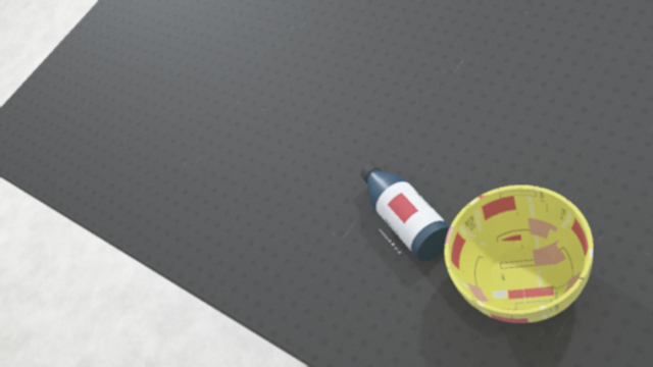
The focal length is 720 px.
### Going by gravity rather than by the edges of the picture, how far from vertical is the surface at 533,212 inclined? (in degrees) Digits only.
22

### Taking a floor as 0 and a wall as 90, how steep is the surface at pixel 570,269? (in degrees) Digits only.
50

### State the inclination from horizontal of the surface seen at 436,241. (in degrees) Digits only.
90

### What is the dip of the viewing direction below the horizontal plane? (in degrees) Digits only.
52

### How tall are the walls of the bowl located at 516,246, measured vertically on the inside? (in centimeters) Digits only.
8.8

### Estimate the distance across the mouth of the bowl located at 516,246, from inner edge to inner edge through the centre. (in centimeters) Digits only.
16.6

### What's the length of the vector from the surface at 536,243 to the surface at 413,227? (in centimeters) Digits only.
16.3

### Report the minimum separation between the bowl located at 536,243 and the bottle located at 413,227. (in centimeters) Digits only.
3.0

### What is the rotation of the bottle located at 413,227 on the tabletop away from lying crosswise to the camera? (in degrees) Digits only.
58

